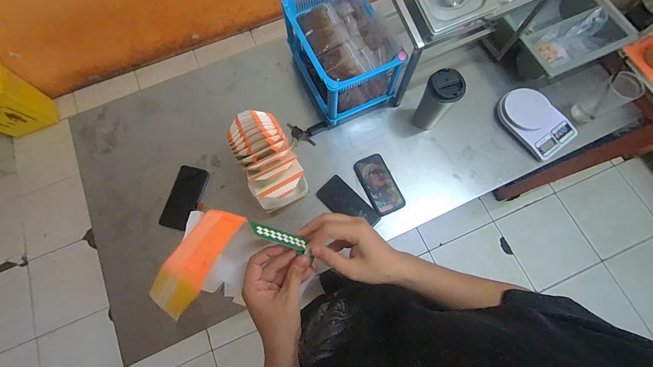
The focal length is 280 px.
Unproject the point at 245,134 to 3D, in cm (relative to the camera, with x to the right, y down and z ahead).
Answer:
(-15.7, -9.6, 53.9)

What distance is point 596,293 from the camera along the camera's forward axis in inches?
45.92

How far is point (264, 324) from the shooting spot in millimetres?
352

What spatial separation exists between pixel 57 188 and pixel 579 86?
2381 mm

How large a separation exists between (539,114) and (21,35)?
2.097 meters

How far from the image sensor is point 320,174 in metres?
0.750

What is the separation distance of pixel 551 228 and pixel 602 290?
0.291m

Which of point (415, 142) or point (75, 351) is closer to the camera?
point (415, 142)

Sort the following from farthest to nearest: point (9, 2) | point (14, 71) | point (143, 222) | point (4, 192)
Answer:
point (4, 192) → point (14, 71) → point (9, 2) → point (143, 222)

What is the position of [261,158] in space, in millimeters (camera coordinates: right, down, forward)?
(-125, -49, 537)

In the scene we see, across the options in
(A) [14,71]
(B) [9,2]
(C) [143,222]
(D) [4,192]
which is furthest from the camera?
(D) [4,192]

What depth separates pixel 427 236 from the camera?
1.415 m

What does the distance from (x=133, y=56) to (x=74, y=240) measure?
1107 mm

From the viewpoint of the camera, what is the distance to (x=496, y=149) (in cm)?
73.7

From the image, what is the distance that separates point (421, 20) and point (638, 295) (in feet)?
4.593

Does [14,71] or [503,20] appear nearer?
[503,20]

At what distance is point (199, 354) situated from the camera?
1285mm

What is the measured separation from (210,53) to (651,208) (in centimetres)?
238.3

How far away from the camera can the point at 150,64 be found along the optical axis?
1728 millimetres

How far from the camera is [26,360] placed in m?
1.288

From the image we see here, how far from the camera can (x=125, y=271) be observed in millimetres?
659

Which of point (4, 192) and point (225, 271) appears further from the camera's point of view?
point (4, 192)

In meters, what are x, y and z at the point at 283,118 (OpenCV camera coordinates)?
(-0.124, -0.187, 0.801)
